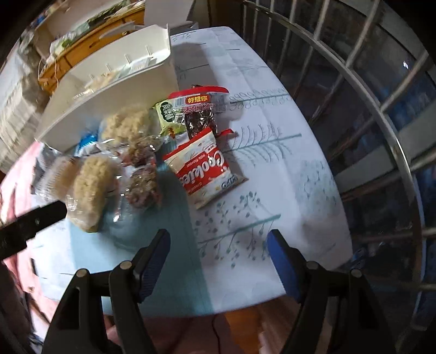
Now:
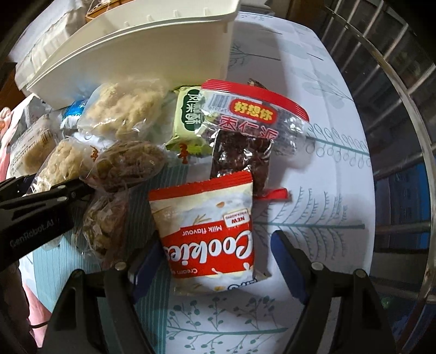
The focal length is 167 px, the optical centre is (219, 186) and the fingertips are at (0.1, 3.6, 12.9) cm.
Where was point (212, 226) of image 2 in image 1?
[200, 156]
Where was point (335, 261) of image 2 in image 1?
[287, 158]
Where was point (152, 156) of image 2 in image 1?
[156, 140]
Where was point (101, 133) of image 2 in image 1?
[119, 142]
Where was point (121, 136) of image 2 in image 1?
[133, 138]
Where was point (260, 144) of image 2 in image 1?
[206, 112]
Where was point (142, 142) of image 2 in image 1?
[146, 136]
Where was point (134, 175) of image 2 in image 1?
[150, 150]
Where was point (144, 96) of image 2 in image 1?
[137, 114]
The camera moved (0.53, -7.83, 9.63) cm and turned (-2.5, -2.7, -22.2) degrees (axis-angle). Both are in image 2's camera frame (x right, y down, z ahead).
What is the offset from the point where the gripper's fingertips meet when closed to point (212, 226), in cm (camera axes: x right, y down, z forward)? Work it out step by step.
Same point in image 1: (200, 156)
Lens distortion: small
With the camera's turn undone = (200, 156) rotated by (2.5, 2.7, 22.2) degrees = (222, 145)
Parallax in y = 145 − 226 = -81 px
Pixels from centre = 145 − 186 = -41 px
Depth = (focal length × move down − pixels from centre × move ahead) / parallax = (167 × (-7.83) − (-41) × 9.63) / (-81) = (-1307.61 − (-394.83)) / (-81) = -912.78 / (-81) = 11.3 cm
Right of the camera = (x − centre x) × depth / focal length = (212 − 219) × 11.3 / 167 = -0.5 cm
Down from the camera = (y − centre y) × depth / focal length = (226 − 186) × 11.3 / 167 = 2.7 cm
From the fingertips = (right, down, depth) − fingertips = (-0.5, 2.7, 11.3) − (0.1, 3.6, 12.9) = (-0.6, -0.9, -1.6) cm
Between the fingers? maybe
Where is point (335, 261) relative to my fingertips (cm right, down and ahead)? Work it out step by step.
Same point in image 1: (287, 158)
Lens distortion: too large to triangulate
Depth by eye ≈ 11.9 cm
Right of the camera ≈ 11.2 cm
Down from the camera ≈ 7.2 cm
From the fingertips = (right, down, depth) − fingertips = (11.2, 7.2, 11.9) − (0.1, 3.6, 12.9) = (11.1, 3.6, -1.0) cm
Between the fingers? no
